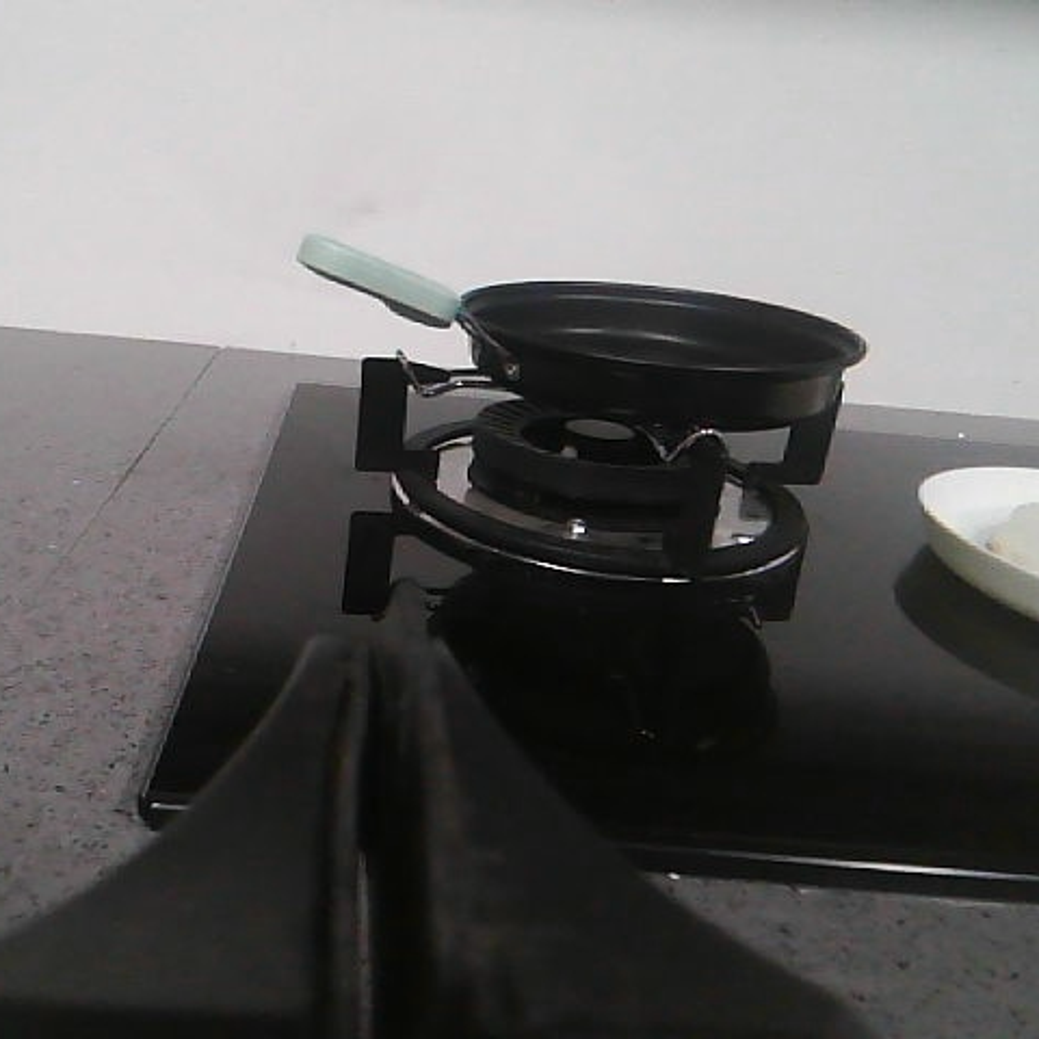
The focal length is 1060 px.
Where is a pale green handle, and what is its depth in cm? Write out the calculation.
Location: (416, 297)
Endpoints: (299, 247), (456, 315)
Span in pixels = √((456 − 299)² + (315 − 247)²) = 171 px
Real span ≈ 6.4 cm
Depth = focal length × real span ÷ span in pixels = 1060 × 6.4 ÷ 171 = 39.7 cm
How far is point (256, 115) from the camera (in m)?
0.674
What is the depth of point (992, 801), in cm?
28.5
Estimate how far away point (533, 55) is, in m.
0.660
